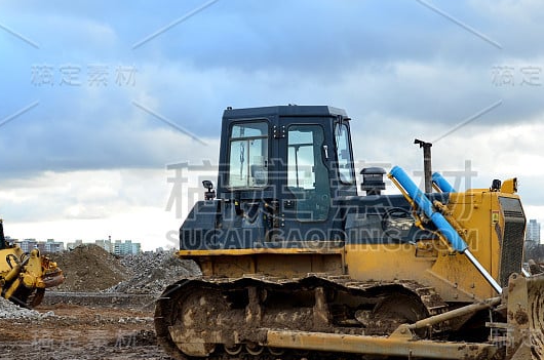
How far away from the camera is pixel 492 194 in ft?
38.3

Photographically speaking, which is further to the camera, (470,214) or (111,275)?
(111,275)

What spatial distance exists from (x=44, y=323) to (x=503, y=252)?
47.3 ft

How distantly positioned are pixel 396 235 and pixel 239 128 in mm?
2821

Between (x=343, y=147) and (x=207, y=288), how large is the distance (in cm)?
286

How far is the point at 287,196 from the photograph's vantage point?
12.7 meters

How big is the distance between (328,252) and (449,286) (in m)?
1.75

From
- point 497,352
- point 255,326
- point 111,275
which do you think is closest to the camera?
point 497,352

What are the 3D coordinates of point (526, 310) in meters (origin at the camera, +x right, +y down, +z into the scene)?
(2.93, 1.50, 10.14)

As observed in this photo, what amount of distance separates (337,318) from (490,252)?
2249 millimetres

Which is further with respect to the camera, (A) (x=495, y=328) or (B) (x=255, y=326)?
(B) (x=255, y=326)

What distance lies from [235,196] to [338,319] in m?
2.42

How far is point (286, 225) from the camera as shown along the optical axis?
12703mm

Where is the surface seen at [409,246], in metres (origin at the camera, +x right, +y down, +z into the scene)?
(1.85, 0.90, 11.95)

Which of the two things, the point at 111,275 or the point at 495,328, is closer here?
the point at 495,328

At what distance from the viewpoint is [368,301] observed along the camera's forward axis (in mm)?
11945

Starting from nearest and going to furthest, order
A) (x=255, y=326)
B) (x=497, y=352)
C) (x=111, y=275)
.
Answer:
(x=497, y=352) → (x=255, y=326) → (x=111, y=275)

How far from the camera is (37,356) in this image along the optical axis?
14.8 meters

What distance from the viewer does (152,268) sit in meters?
38.0

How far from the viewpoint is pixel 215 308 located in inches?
510

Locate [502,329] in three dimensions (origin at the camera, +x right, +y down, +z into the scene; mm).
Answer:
(2690, 1749, 10260)

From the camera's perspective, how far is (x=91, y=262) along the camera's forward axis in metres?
42.0

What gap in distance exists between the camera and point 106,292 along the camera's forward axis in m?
35.8
